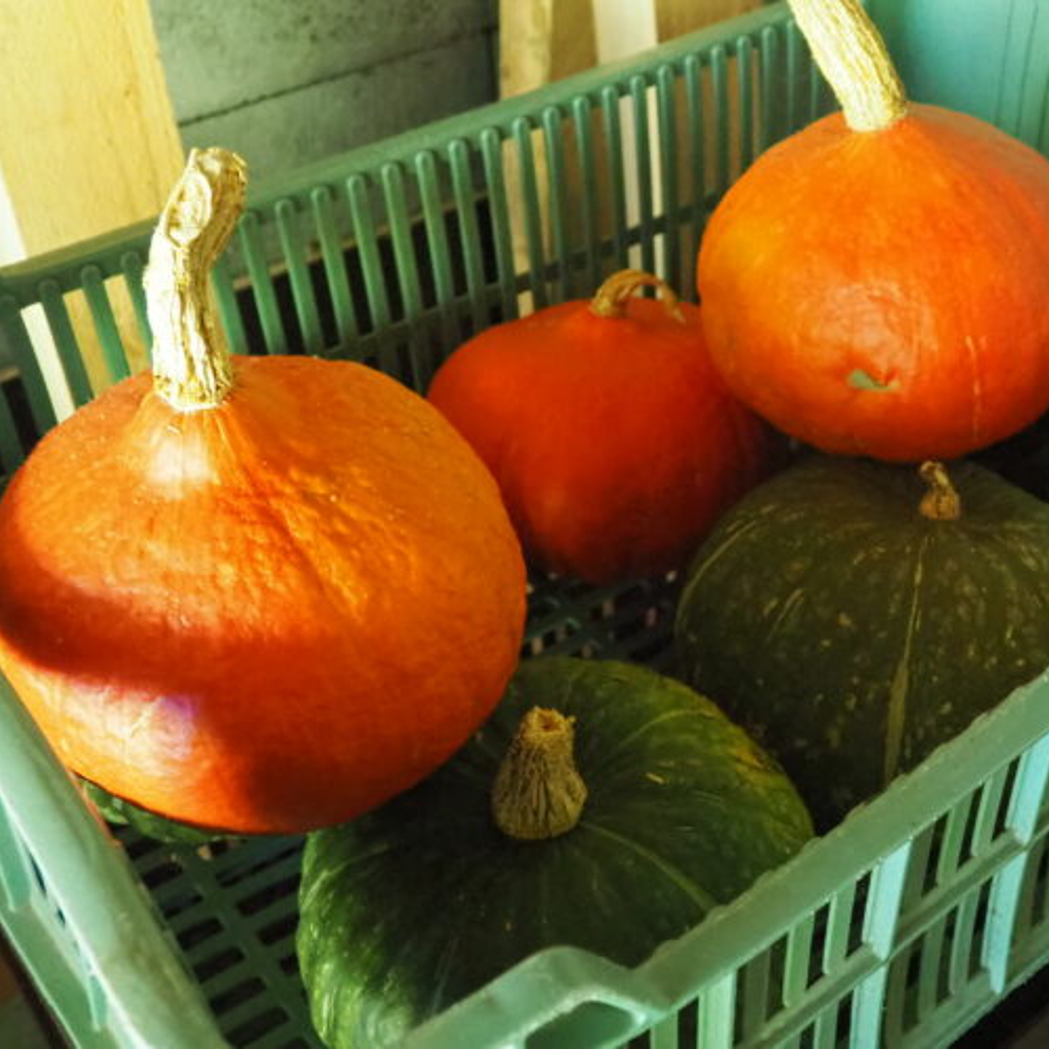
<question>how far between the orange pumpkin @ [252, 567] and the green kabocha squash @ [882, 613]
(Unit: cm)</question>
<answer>25.9 cm</answer>
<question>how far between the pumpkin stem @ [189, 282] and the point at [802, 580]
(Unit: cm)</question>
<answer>29.1 cm</answer>
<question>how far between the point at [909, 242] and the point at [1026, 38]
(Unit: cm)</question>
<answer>26.7 cm</answer>
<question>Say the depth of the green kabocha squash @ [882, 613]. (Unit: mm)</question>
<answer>949 mm</answer>
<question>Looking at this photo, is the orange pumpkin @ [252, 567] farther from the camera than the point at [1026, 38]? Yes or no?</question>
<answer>no</answer>
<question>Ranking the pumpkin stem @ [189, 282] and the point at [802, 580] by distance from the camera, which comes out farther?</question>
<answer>the point at [802, 580]</answer>
